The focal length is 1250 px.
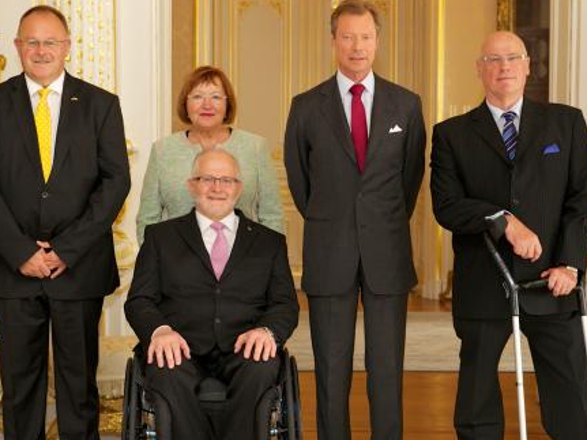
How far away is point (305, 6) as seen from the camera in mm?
10767

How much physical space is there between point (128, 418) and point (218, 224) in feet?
2.38

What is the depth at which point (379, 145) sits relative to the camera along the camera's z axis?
13.6 feet

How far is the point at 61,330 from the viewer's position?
4.14 metres

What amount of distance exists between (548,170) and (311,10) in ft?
22.7

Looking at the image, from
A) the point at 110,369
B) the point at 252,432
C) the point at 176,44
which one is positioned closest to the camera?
the point at 252,432

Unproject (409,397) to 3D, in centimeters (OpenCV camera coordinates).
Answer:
(60, 92, 651)

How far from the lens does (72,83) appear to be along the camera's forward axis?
421cm

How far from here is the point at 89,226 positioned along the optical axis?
13.4 ft

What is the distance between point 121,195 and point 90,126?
254mm

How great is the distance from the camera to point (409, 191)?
425 cm

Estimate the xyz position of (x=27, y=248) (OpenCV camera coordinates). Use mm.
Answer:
(-852, 92, 4019)

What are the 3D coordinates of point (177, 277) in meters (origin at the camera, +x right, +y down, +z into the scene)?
(-0.38, 0.19, 4.11)

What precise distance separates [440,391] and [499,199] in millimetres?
2750

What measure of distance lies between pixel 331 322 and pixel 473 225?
58cm

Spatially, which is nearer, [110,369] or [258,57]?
[110,369]

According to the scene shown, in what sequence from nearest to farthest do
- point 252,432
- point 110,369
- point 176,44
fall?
point 252,432
point 110,369
point 176,44

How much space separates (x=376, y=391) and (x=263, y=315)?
1.56 feet

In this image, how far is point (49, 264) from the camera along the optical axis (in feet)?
13.3

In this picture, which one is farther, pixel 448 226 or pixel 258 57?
pixel 258 57

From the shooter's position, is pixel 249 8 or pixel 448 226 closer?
pixel 448 226

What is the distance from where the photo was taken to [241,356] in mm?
3975

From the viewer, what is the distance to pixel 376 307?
419 cm
